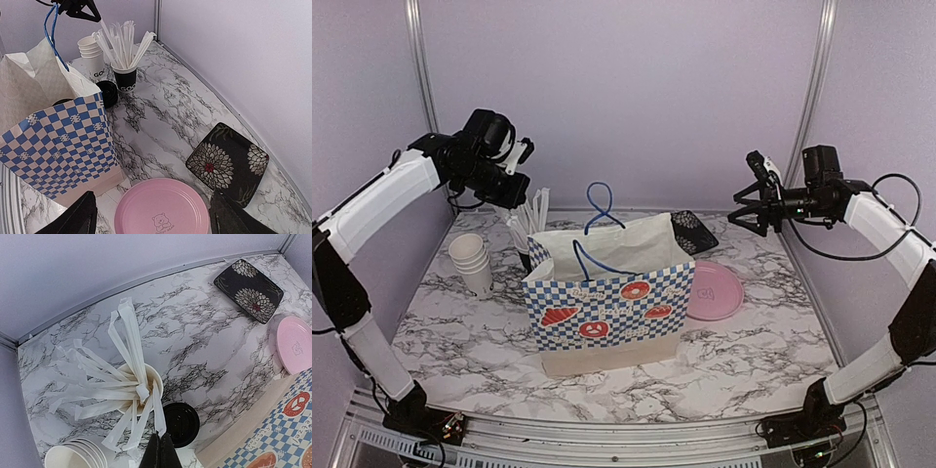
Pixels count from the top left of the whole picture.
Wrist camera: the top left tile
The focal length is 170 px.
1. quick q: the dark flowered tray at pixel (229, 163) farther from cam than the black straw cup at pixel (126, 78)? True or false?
false
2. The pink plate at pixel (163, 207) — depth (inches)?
13.1 inches.
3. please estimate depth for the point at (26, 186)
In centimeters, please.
About 34.2 centimeters from the camera.
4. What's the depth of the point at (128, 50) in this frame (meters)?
The camera is 0.499 meters from the point at (128, 50).
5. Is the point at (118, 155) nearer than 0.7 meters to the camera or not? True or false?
true
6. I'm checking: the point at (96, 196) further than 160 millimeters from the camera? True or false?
true
